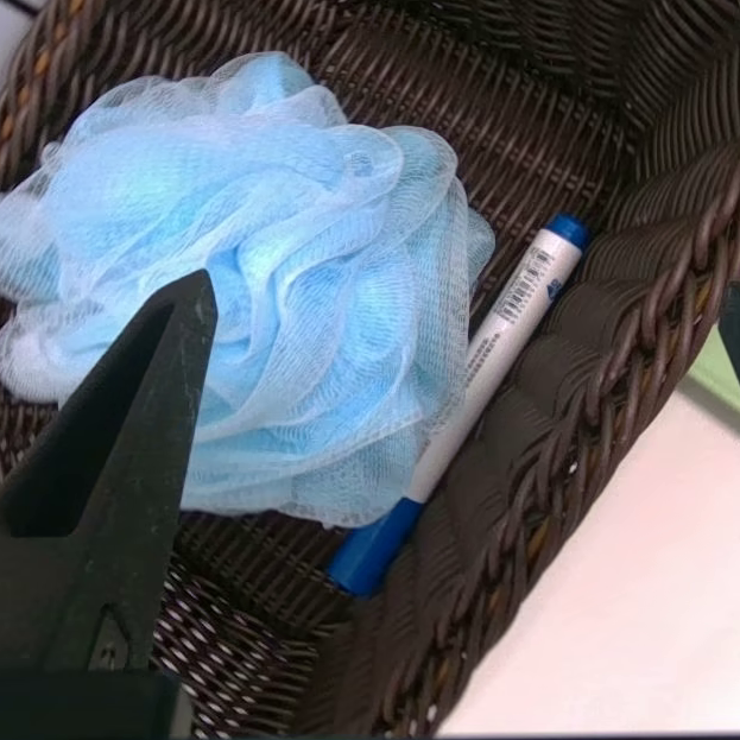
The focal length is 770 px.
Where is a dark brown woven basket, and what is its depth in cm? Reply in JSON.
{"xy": [618, 38], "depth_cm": 23.5}
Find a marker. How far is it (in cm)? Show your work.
Position in the image: (555, 252)
Edge pixels: (345, 590), (573, 218)
Size in the image = √((573 - 345)² + (590 - 218)²) = 436 px
Actual size ≈ 14.8 cm
Depth = focal length × actual size / size in the image = 770 × 14.8 / 436 = 26.1 cm
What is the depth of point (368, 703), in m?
0.194
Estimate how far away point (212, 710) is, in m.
0.253
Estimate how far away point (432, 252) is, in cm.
20.8
